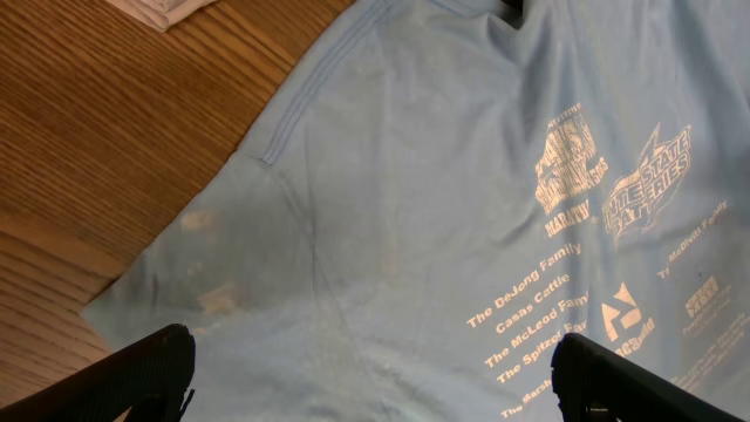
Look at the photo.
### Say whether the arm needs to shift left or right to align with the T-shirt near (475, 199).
Right, I think.

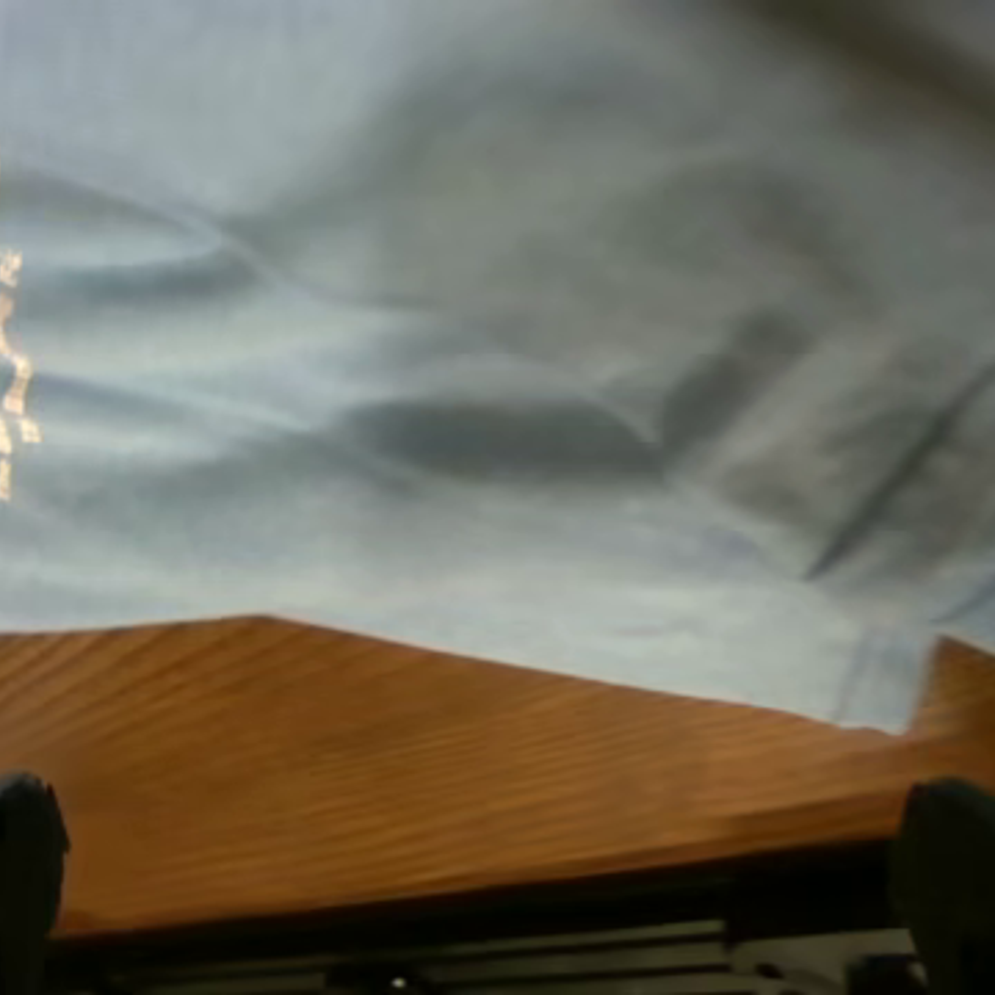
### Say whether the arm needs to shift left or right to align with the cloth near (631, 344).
Right, I think.

